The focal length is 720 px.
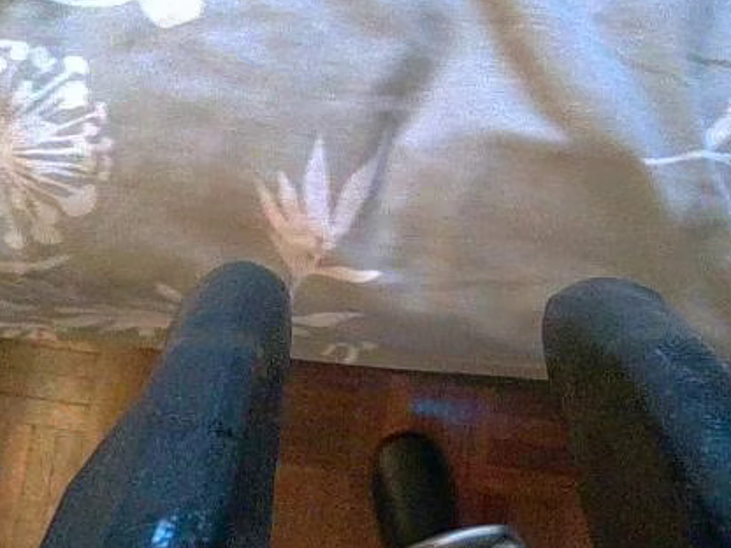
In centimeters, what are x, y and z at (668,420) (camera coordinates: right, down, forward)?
(2.9, 1.4, 6.8)

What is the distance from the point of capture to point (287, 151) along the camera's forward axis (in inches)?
9.97

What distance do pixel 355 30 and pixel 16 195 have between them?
0.139 meters

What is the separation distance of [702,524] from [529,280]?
0.659 feet

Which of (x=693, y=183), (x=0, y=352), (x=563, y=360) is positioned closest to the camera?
(x=563, y=360)

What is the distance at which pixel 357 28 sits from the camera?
25.2 centimetres

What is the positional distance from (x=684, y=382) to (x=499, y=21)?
0.207 m

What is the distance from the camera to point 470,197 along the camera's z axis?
0.254m

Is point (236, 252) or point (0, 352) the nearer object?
point (236, 252)

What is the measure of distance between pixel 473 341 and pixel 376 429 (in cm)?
41.3

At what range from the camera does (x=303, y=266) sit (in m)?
0.262

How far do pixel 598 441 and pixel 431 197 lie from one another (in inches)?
6.84

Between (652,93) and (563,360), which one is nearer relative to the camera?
(563,360)

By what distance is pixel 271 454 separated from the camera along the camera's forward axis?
82mm

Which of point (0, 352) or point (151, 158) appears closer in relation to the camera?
point (151, 158)

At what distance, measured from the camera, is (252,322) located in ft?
0.274

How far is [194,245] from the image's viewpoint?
0.862 feet

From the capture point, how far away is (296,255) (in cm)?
26.1

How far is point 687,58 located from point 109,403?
1.960 feet

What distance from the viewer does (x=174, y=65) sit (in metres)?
0.253

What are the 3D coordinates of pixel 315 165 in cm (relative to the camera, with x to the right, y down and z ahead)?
(-1.8, -3.9, 25.4)

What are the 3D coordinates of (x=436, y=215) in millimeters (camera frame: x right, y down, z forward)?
(25, -21, 256)

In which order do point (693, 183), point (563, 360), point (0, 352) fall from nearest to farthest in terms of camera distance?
1. point (563, 360)
2. point (693, 183)
3. point (0, 352)
